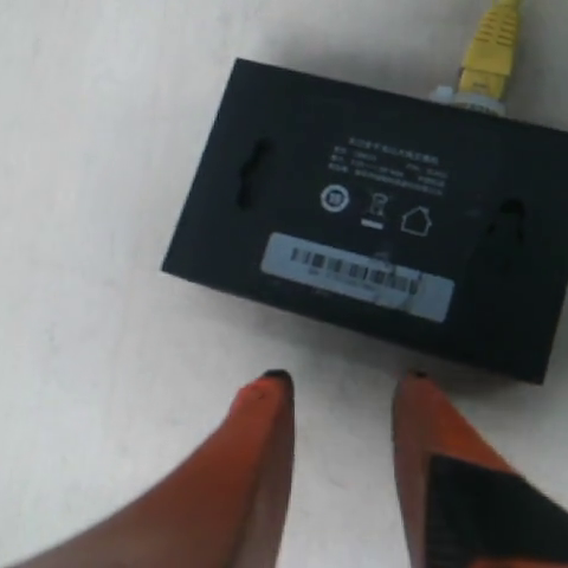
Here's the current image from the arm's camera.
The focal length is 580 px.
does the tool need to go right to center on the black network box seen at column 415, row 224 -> yes
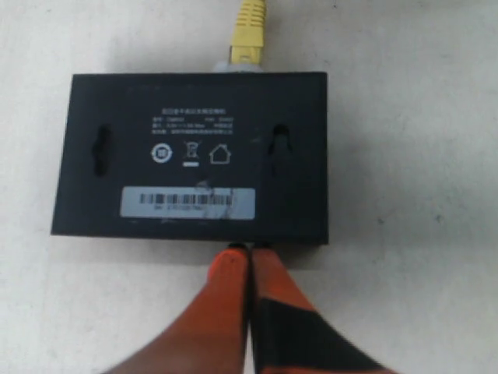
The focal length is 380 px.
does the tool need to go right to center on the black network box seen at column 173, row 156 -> no
